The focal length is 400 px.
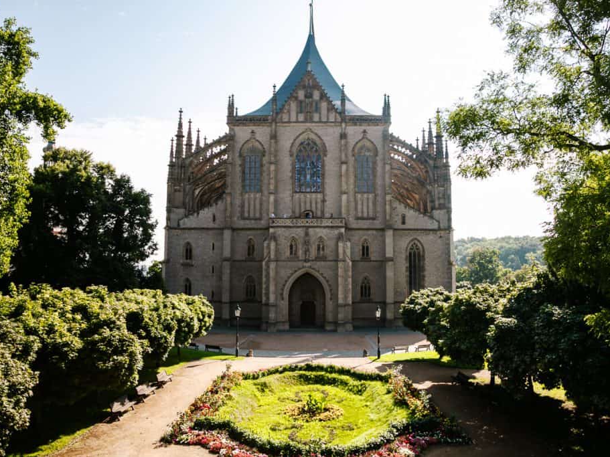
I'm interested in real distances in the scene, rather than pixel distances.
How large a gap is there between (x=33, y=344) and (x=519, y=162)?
57.4ft

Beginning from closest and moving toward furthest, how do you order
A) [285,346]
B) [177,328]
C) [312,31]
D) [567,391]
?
1. [567,391]
2. [177,328]
3. [285,346]
4. [312,31]

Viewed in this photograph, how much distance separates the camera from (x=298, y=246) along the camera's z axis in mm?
37702

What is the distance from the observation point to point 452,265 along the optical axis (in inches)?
1608

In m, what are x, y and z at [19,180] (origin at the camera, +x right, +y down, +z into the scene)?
(-11.31, -1.89, 15.89)

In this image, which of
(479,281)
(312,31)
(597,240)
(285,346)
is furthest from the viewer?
(479,281)

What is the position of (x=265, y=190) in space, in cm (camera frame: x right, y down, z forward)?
(-411, -398, 4138)

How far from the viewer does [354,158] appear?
137 ft

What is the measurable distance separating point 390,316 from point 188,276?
20.7 meters

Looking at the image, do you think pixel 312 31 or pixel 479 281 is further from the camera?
pixel 479 281

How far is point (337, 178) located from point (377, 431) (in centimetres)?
3016

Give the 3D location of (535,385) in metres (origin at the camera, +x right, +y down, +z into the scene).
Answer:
(11.44, 7.78, 19.54)

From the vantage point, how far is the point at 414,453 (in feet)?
40.7

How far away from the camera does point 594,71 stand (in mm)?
11018

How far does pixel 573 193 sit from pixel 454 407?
1076 cm

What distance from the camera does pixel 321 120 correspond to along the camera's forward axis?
137 feet

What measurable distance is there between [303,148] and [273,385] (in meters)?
27.6

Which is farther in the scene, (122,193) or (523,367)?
(122,193)

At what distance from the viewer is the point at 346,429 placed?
14.7 m

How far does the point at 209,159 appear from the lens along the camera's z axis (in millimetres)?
42292

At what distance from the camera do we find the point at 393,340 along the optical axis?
33511 millimetres

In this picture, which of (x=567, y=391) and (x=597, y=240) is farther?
(x=567, y=391)

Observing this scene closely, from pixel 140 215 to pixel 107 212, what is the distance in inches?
96.3
